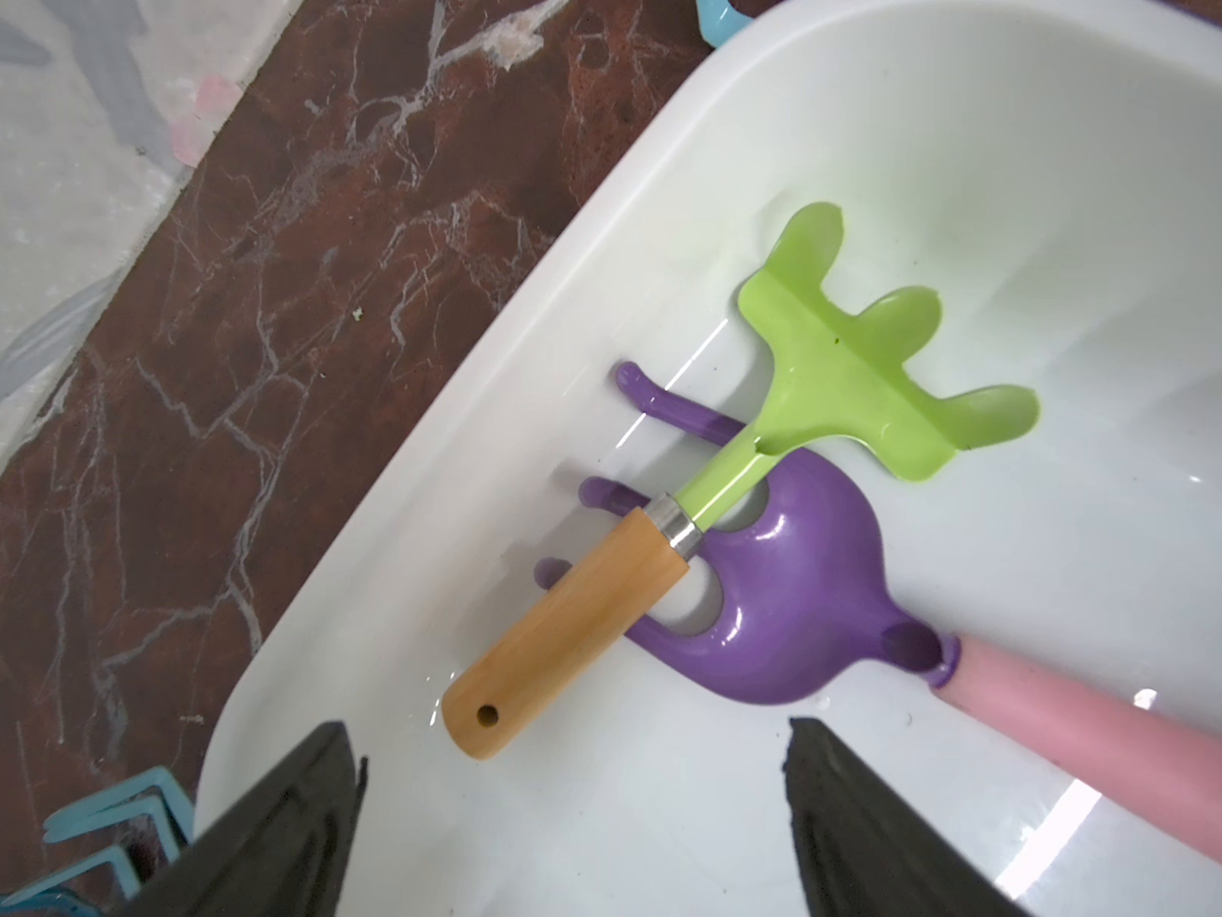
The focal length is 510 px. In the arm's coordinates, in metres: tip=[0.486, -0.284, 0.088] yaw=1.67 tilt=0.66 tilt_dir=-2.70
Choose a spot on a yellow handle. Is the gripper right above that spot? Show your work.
Yellow handle: pixel (608, 590)
Going straight down, the gripper lands at: (623, 661)
Offset right in the image ≈ -0.001 m
Offset up in the image ≈ 0.022 m
Image right, in the arm's axes = (cos(yaw), sin(yaw)) = (cos(1.67), sin(1.67)) = (-0.099, 0.995)
Image up, in the arm's axes = (-sin(yaw), cos(yaw)) = (-0.995, -0.099)
Move = offset right · image right + offset up · image up = -0.001 · (-0.099, 0.995) + 0.022 · (-0.995, -0.099) = (-0.022, -0.003) m
New position = tip + move = (0.486, -0.284) + (-0.022, -0.003) = (0.464, -0.287) m
Length of the move = √((-0.022)² + (-0.003)²) = 0.022 m
Lined up (within 0.02 m)? 0.022 ≥ 0.02, so no
